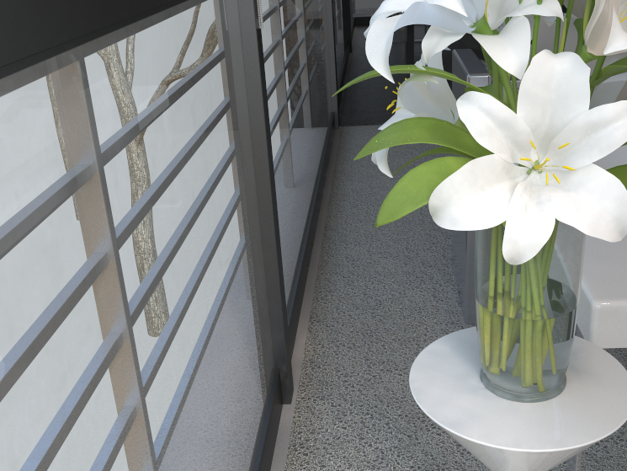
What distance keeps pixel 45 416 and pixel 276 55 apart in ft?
5.45

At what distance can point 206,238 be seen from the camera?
1.46 metres

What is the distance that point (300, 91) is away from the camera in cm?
368

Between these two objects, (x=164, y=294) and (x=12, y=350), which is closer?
(x=12, y=350)

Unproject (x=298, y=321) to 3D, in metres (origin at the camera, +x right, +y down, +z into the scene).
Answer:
(-0.04, 0.25, 2.20)

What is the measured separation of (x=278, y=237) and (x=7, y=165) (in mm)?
668

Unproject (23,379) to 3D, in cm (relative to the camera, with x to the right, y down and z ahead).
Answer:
(-67, 33, 178)

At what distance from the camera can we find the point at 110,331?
312 centimetres

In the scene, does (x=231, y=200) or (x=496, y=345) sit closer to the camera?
(x=496, y=345)

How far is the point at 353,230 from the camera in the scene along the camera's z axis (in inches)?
111

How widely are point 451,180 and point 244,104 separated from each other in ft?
5.39

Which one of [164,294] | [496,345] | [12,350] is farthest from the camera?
[164,294]

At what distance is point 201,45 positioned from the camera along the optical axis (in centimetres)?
150

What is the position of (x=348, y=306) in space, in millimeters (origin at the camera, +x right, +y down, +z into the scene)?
(106, 215, 2272)

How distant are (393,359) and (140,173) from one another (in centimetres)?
691

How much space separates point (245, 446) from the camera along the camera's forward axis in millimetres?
2335

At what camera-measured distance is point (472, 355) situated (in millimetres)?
1097

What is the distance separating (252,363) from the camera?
7.88 feet

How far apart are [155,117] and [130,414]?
1.20 metres

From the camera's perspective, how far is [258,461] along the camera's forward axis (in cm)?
149

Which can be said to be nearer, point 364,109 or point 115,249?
point 115,249

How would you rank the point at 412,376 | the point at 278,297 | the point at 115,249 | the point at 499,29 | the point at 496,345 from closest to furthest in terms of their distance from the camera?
the point at 499,29, the point at 496,345, the point at 412,376, the point at 278,297, the point at 115,249

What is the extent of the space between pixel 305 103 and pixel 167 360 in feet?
8.33
